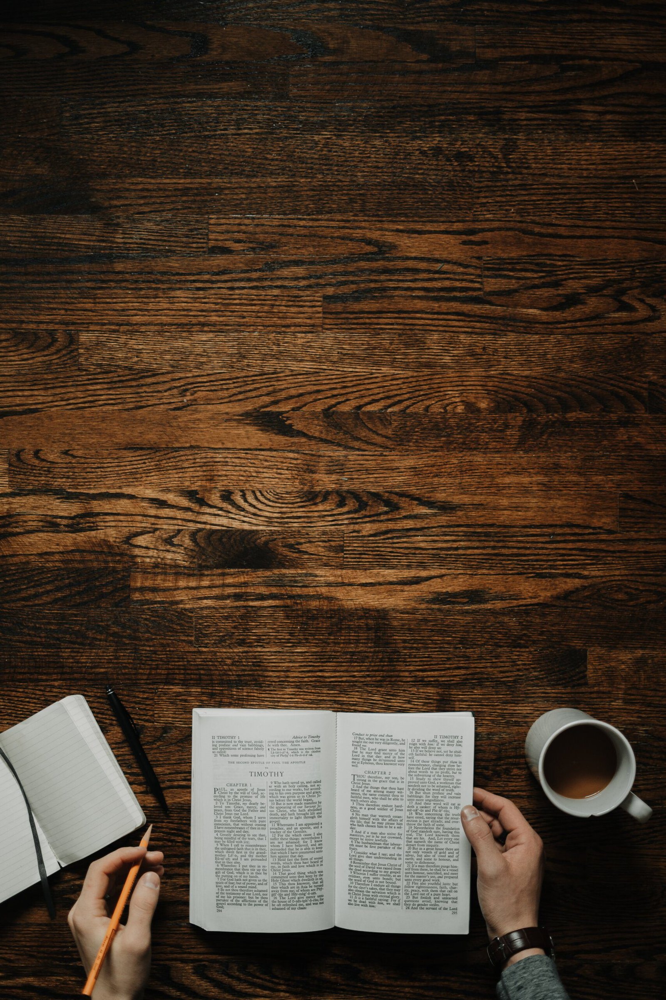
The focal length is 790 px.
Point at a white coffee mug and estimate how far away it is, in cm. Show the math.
Location: (611, 789)
Edges: (535, 722), (647, 819)
Apparent span = √((647 − 535)² + (819 − 722)²) = 148 px
True span ≈ 13.3 cm
Depth = focal length × true span ÷ apparent span = 790 × 13.3 ÷ 148 = 71.0 cm
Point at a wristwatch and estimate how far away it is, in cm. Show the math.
Location: (519, 944)
Edges: (488, 952), (550, 936)
Apparent span = √((550 − 488)² + (952 − 936)²) = 64 px
True span ≈ 5.6 cm
Depth = focal length × true span ÷ apparent span = 790 × 5.6 ÷ 64 = 69.1 cm
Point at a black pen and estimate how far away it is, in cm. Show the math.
Location: (136, 746)
Edges: (107, 684), (168, 814)
Apparent span = √((168 − 107)² + (814 − 684)²) = 144 px
True span ≈ 13.9 cm
Depth = focal length × true span ÷ apparent span = 790 × 13.9 ÷ 144 = 76.3 cm
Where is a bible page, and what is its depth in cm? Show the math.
Location: (262, 821)
Edges: (262, 711), (262, 931)
Apparent span = 931 − 711 = 220 px
True span ≈ 20.8 cm
Depth = focal length × true span ÷ apparent span = 790 × 20.8 ÷ 220 = 74.7 cm
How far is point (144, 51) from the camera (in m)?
0.805
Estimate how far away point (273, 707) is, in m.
0.769
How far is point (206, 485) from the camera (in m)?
0.786
